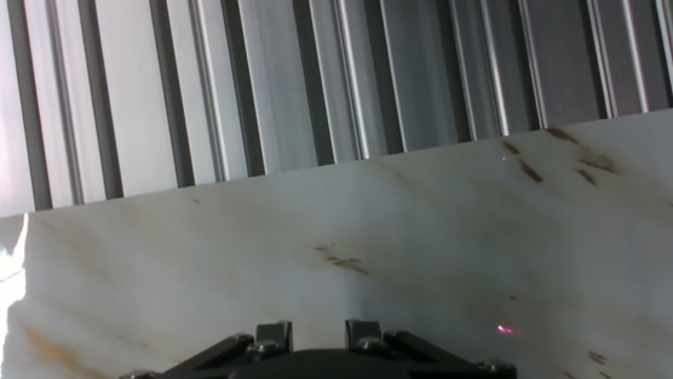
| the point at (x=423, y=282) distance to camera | 30.6cm. |
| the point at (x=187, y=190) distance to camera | 30.3cm. |
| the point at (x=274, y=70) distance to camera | 30.9cm. |
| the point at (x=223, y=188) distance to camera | 30.4cm. |
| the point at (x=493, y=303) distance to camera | 30.6cm. |
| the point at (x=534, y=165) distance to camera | 30.8cm. |
